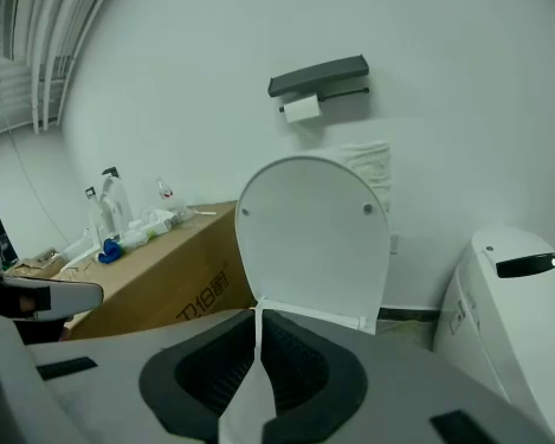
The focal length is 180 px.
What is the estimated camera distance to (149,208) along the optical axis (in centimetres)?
77.4

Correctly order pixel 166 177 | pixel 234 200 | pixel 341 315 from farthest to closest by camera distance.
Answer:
pixel 166 177 → pixel 234 200 → pixel 341 315

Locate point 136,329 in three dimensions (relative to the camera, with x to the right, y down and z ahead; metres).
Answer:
(-0.368, 0.291, 0.349)

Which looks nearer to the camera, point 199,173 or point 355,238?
point 355,238

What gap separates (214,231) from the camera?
0.64 metres

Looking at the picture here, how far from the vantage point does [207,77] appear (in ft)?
1.88

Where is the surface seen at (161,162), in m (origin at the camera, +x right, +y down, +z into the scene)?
(-0.674, -0.354, 0.896)

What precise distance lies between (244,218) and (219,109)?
0.50 meters

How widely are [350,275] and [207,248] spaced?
0.47 metres

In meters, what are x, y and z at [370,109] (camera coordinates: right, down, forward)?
(0.288, -0.336, 0.467)

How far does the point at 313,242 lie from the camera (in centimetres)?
39.0

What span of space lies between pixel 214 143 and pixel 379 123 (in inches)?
24.73

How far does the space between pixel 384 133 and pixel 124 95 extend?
4.678ft

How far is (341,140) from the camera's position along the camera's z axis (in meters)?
0.54

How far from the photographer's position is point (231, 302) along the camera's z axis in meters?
0.71

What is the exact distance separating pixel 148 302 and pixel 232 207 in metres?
0.47

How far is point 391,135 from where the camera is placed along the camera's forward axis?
0.48 meters

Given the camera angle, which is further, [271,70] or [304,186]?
[271,70]

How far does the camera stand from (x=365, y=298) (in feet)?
1.24

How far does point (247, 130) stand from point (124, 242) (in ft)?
2.14

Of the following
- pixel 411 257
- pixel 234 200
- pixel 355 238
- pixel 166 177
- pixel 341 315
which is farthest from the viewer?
pixel 166 177

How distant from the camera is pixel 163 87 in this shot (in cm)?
65.2
